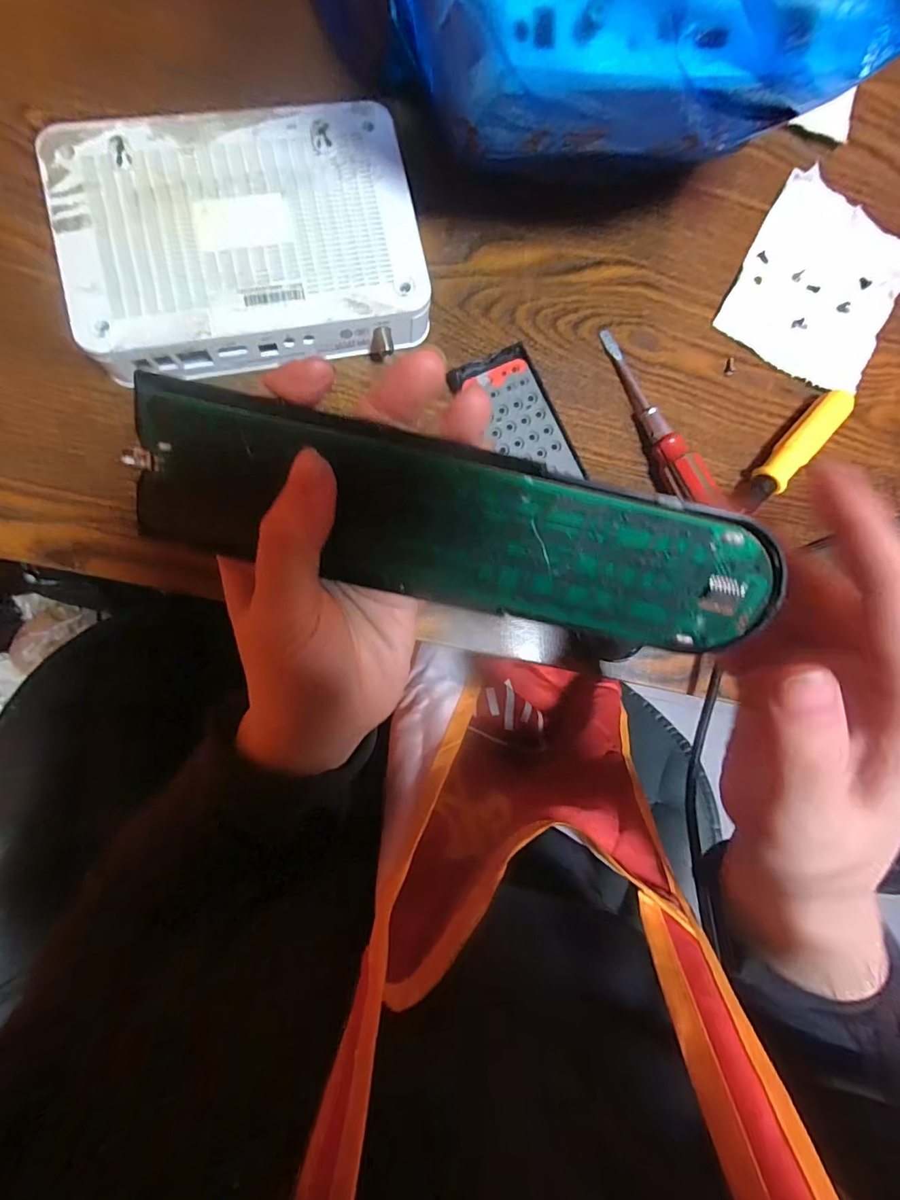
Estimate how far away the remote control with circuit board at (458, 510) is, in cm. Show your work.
Endpoints: (137, 439), (784, 589)
Physical span ≈ 19.6 cm
Span in the image = √((784 - 137)² + (589 - 439)²) = 664 px
Focal length ≈ 480 px
Depth = focal length · physical span / span in the image = 480 · 19.6 / 664 = 14.2 cm
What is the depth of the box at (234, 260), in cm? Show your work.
Endpoints: (52, 245), (423, 245)
Physical span ≈ 19.6 cm
Span in the image = 423 - 52 = 371 px
Depth = focal length · physical span / span in the image = 480 · 19.6 / 371 = 25.4 cm
